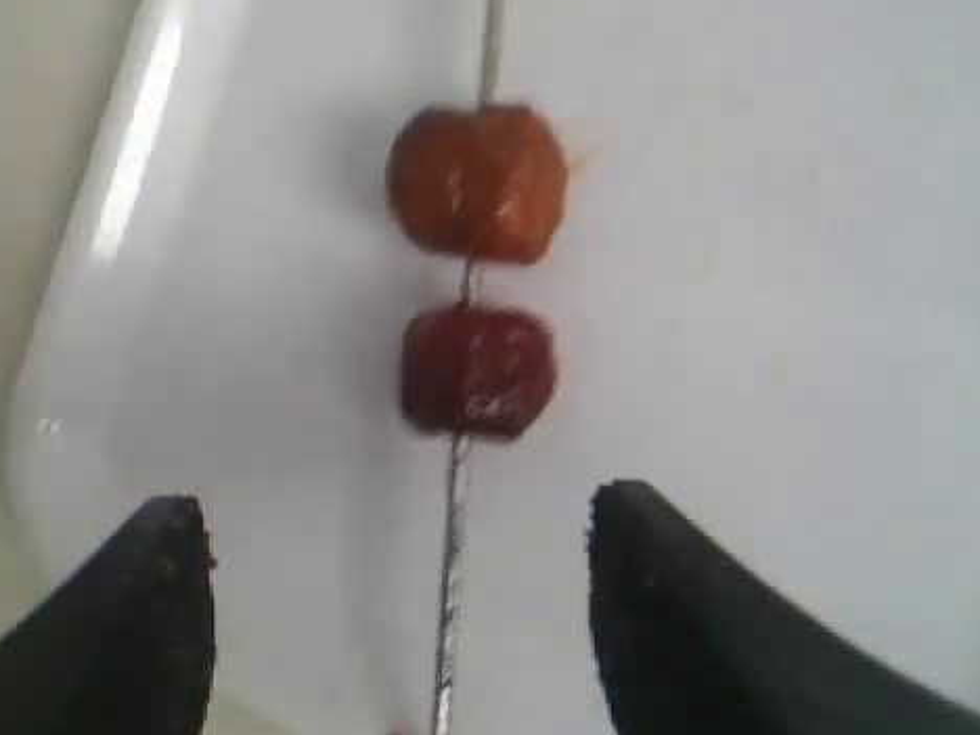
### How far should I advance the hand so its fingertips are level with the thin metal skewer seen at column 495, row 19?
0.082 meters

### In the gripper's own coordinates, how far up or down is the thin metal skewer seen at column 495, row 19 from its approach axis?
up 0.053 meters

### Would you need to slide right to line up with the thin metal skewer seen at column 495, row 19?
yes

